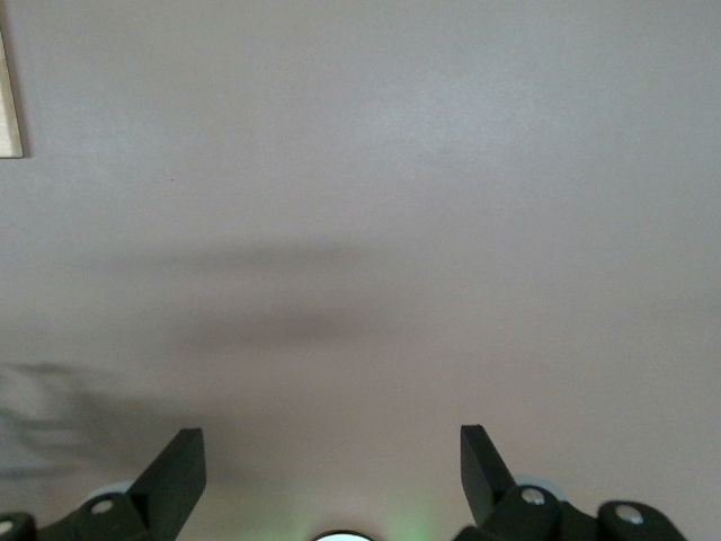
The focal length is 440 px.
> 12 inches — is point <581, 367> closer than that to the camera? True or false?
false
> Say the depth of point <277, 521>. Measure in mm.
652 millimetres
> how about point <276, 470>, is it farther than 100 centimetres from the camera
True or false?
false
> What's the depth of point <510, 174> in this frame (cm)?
53.8 centimetres
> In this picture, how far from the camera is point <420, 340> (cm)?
58.7 centimetres
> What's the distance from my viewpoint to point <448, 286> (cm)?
57.0 centimetres
